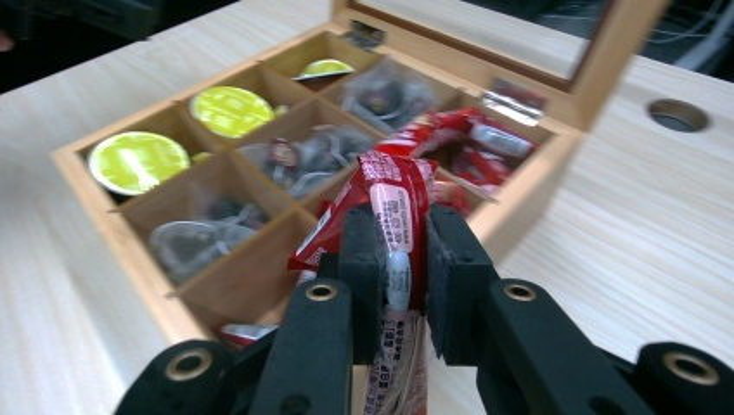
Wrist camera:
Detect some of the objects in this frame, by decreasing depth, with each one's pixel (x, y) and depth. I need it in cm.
clear plastic bag: [385, 95]; 26.2 cm
clear plastic bag: [326, 151]; 23.1 cm
clear plastic bag: [215, 225]; 21.1 cm
wooden compartment box: [250, 282]; 19.2 cm

